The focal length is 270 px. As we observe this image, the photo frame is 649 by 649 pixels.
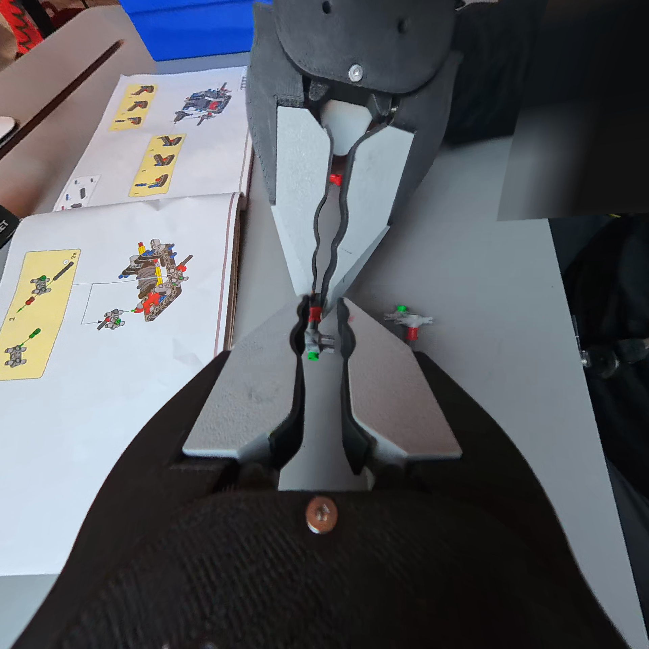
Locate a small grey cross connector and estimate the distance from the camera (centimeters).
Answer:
(317,342), 14.7 centimeters

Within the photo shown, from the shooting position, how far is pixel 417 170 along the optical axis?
0.131 m

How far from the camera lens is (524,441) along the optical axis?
0.152 m

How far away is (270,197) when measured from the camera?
0.133m

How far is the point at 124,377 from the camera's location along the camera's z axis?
18.3cm

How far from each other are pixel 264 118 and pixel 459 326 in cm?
16.3

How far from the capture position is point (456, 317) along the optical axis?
187mm

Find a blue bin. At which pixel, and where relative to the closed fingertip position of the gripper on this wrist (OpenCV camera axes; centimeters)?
[196,28], offset (-17.4, -38.8, 21.9)

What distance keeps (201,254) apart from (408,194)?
16.2 cm

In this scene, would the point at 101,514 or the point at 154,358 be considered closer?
the point at 101,514

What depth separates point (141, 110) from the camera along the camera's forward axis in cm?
33.8

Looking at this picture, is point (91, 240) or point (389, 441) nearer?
point (389, 441)

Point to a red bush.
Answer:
(315, 312)

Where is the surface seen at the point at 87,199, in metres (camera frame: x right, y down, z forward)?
(-0.232, -0.122, 0.266)

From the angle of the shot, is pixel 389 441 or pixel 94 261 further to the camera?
pixel 94 261

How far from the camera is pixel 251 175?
10.77 inches

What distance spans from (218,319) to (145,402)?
6.9 cm

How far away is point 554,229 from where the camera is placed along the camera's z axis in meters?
0.336

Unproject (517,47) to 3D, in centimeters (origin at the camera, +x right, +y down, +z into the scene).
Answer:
(15.0, -21.4, 21.1)

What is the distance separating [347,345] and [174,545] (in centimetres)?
7.4
